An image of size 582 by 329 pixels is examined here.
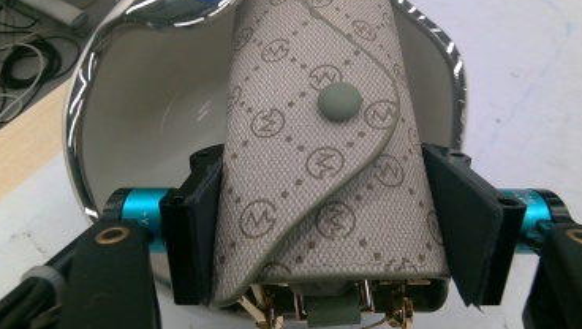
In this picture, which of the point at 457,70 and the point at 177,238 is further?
the point at 457,70

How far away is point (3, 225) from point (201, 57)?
169 mm

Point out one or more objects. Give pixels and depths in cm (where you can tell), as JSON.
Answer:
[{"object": "white bowl", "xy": [151, 127], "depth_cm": 13.7}, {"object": "patterned pouch", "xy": [321, 158]}]

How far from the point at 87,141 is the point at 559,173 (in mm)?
223

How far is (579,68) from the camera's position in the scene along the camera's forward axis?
213mm

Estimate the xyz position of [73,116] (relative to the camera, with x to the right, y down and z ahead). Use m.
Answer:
(-0.065, -0.014, 0.103)

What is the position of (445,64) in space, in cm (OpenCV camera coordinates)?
(5.3, -3.5, 11.7)

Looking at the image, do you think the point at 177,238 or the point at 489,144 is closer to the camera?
the point at 177,238

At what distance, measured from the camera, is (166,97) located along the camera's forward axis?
0.457 feet

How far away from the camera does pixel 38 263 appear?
7.51 inches

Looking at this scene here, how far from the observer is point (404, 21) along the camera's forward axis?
117 millimetres

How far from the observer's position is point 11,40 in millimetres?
1206

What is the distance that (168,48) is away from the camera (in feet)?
0.414

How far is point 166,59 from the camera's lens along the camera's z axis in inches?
5.07

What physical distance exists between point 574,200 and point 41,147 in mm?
335

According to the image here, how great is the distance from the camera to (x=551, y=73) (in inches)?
8.41

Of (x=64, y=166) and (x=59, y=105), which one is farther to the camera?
(x=59, y=105)

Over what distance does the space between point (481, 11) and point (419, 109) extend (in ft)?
0.596
